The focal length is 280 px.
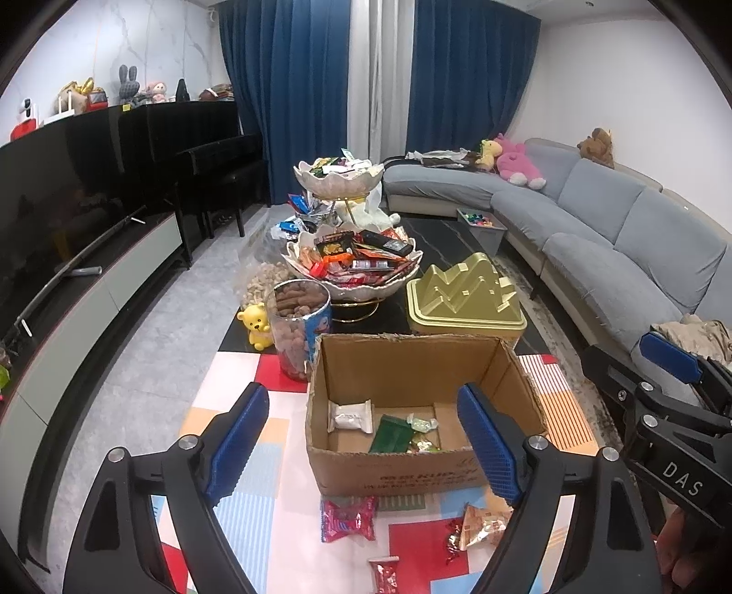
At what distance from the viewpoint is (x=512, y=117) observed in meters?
1.976

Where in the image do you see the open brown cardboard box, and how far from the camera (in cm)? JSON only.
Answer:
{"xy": [426, 473], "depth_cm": 23.7}

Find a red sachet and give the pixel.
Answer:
(384, 571)

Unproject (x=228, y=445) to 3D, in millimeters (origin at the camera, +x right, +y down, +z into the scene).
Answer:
(-43, 43, 75)

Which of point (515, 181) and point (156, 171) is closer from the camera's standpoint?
point (156, 171)

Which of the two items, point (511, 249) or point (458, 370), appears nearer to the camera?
point (458, 370)

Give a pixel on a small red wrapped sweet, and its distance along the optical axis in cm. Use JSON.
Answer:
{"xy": [454, 544], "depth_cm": 23.1}

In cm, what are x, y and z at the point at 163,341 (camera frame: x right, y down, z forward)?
(-90.5, 13.8, 104.2)

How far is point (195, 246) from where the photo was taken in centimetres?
175.5

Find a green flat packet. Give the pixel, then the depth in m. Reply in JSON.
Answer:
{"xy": [390, 433], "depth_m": 0.354}

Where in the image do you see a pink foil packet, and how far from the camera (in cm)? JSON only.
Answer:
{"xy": [349, 517], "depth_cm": 25.4}

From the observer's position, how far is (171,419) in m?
0.759

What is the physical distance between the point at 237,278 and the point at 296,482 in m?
0.380

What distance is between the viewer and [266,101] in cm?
190.7

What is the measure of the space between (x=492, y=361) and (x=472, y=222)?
154.8 cm

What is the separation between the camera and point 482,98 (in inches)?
74.15

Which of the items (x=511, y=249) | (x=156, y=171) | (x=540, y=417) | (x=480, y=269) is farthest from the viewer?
(x=511, y=249)

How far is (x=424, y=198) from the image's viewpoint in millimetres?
1765

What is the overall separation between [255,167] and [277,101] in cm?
71.0

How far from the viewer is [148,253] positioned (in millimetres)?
1102

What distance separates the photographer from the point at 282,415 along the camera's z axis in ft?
1.297

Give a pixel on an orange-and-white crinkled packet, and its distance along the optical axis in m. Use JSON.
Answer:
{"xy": [486, 526], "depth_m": 0.231}

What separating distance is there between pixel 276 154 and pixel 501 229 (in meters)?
1.992
